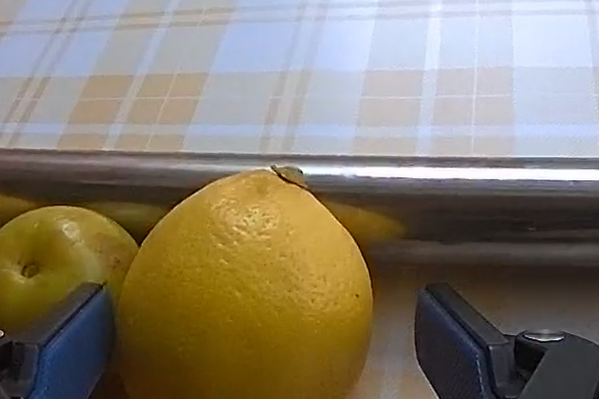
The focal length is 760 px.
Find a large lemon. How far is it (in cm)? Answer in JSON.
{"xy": [246, 302], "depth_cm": 12.5}
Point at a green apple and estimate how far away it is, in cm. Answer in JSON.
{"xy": [55, 247], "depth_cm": 17.4}
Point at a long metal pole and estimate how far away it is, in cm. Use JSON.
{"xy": [528, 211], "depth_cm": 17.1}
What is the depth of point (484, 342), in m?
0.10
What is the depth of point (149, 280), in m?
0.13
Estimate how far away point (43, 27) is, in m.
0.32
